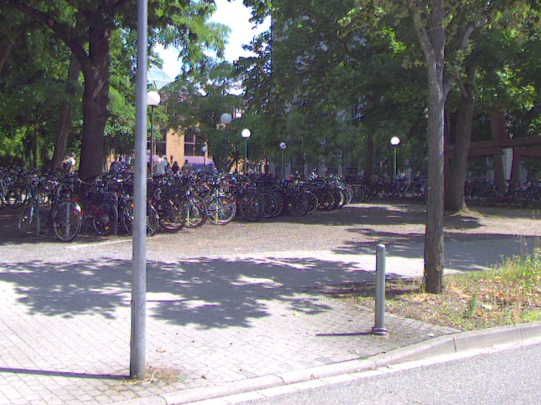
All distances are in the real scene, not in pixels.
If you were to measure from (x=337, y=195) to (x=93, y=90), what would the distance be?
10800 millimetres

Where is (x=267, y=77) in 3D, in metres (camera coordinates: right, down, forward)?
(-0.25, -6.91, 38.06)

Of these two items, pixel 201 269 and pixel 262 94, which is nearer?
pixel 201 269

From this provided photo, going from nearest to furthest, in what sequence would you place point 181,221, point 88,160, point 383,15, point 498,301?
point 498,301, point 383,15, point 181,221, point 88,160

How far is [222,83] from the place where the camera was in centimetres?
7553

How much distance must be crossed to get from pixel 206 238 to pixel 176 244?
3.47ft

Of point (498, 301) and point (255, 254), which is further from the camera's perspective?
point (255, 254)

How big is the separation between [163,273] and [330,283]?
6.52ft

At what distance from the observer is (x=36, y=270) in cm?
765

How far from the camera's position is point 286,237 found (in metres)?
12.2

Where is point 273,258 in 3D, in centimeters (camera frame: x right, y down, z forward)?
(2, 77, 969)

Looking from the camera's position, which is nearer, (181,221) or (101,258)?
(101,258)

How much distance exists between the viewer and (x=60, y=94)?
2915cm

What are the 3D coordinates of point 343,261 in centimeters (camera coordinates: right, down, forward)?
(99, 79, 973)

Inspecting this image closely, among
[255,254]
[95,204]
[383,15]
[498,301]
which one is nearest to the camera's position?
[498,301]

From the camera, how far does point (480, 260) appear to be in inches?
415

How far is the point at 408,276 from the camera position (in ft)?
28.4

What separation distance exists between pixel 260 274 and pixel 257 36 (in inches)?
1091

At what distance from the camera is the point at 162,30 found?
1329 inches

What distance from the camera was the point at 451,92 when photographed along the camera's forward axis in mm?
21598

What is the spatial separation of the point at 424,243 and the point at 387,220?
8.27 m

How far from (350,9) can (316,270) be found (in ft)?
11.4

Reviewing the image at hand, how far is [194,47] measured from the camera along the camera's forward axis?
29.7 m
